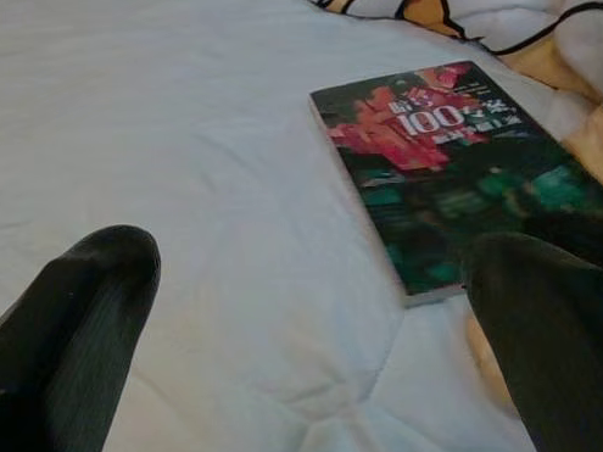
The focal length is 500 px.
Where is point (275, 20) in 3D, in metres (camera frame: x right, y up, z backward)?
(-0.026, 0.208, -0.488)

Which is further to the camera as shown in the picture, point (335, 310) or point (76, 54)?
point (76, 54)

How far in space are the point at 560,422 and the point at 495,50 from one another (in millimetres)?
415

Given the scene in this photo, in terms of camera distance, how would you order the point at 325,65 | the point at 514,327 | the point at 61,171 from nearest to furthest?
1. the point at 514,327
2. the point at 61,171
3. the point at 325,65

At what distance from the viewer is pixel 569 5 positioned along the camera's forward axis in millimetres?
362

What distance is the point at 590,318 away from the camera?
0.07 meters

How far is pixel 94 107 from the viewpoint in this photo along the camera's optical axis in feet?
1.32

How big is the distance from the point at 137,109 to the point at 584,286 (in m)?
0.39

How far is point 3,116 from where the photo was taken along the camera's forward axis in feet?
1.31

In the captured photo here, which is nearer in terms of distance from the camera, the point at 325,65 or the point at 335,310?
the point at 335,310

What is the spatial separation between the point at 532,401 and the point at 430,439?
0.18 meters

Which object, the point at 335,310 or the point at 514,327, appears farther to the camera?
the point at 335,310

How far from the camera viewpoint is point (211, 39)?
467 mm

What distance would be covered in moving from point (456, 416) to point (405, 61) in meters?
0.30

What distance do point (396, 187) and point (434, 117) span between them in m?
0.08

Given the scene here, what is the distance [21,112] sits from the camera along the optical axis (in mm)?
401

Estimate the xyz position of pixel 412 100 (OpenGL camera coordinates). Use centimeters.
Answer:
(8.5, 9.6, -37.8)

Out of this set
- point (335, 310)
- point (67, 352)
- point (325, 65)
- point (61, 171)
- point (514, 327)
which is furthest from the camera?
point (325, 65)

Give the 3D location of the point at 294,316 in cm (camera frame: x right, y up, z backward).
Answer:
(-0.4, -4.9, -27.4)

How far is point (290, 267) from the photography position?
293mm

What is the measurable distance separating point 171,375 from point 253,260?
8.1 cm

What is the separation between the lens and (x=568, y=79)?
383 millimetres

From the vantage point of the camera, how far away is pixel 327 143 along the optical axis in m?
0.36
